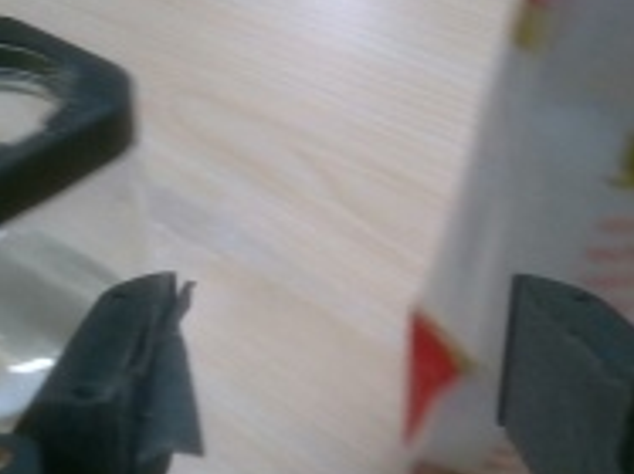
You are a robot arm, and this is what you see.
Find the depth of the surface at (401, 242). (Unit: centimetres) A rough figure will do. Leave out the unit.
27
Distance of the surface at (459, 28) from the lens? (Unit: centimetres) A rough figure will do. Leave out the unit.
39
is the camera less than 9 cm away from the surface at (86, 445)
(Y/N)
Y
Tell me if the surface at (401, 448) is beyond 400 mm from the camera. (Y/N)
N
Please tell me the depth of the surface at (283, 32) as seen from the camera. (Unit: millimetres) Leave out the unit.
384
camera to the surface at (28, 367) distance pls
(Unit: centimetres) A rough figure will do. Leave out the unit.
22
